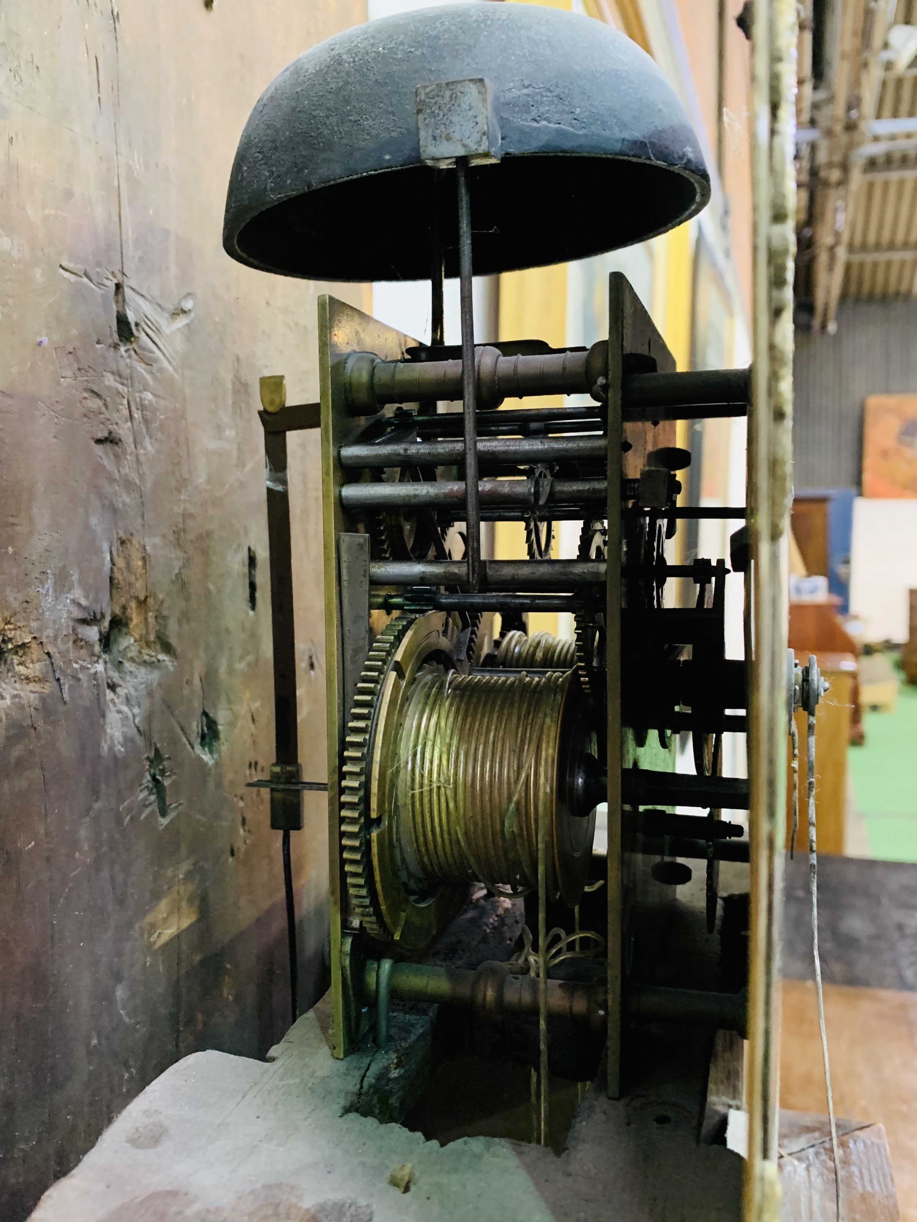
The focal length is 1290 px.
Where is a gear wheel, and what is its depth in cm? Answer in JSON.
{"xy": [360, 775], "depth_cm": 33.8}
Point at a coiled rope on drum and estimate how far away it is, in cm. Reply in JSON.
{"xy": [481, 775], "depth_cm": 34.4}
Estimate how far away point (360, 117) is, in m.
0.31
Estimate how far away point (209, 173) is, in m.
0.41
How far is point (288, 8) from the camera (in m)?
0.46
